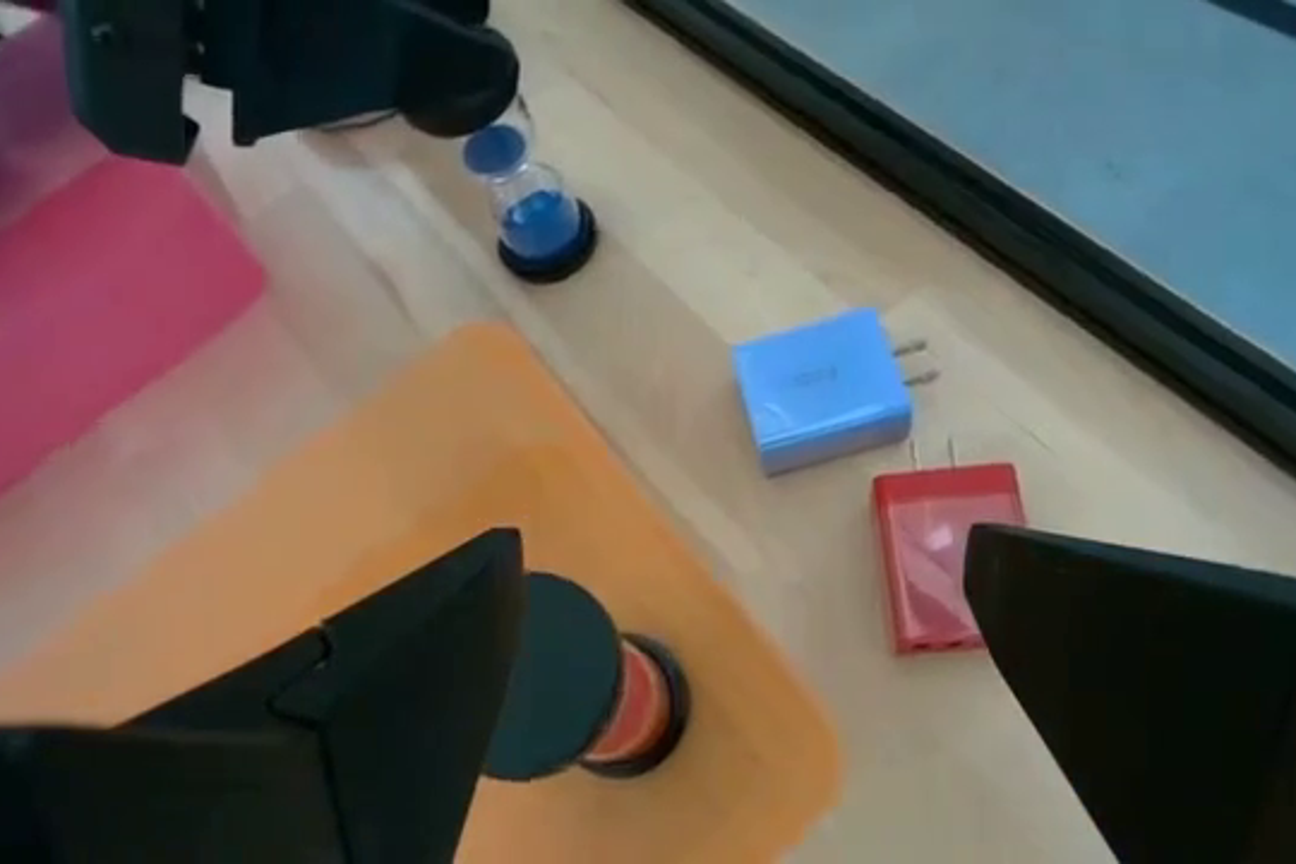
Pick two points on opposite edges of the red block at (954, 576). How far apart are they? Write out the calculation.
Real size ≈ 5.7 cm
Opposite edges: (944, 468), (962, 647)
Size in the image = √((962 - 944)² + (647 - 468)²) = 180 px
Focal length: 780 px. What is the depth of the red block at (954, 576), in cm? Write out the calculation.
Depth = focal length × real size / size in the image = 780 × 5.7 / 180 = 24.7 cm
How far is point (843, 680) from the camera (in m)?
0.260
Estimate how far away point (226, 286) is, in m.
0.362
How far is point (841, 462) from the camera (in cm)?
29.1
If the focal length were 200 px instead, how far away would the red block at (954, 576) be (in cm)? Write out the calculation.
Depth = focal length × real size / size in the image = 200 × 5.7 / 180 = 6.3 cm
